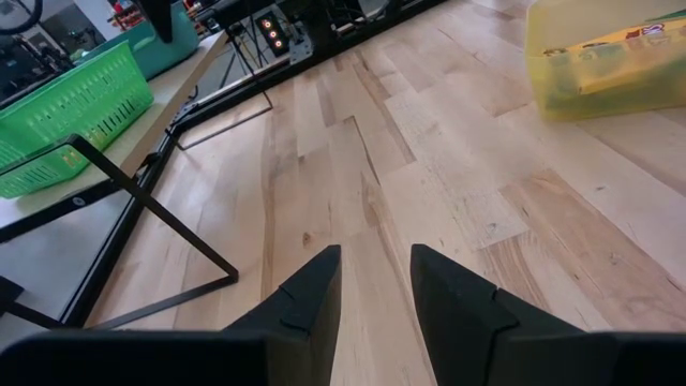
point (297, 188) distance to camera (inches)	16
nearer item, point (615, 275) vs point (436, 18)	point (615, 275)
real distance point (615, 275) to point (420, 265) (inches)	7
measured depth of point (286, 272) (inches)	12
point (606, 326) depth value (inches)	7
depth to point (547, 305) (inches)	8
